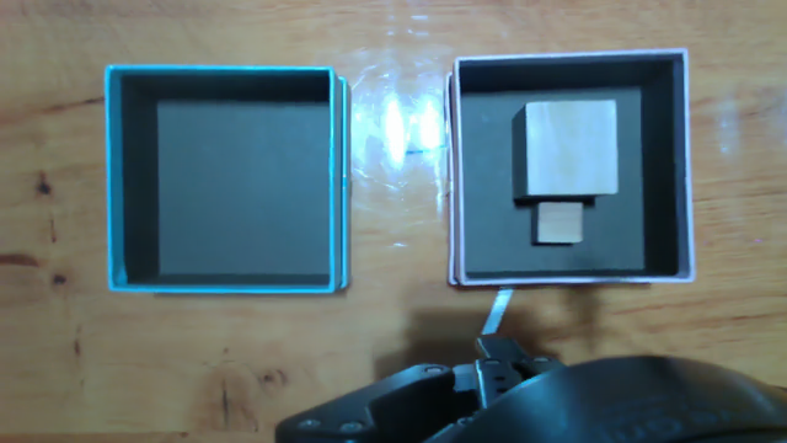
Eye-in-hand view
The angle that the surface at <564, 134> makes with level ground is 6 deg.
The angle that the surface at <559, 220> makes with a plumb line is 84 deg.
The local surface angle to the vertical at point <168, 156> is 85 deg.
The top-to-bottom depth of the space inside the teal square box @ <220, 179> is 7 cm.
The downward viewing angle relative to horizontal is 88 deg.
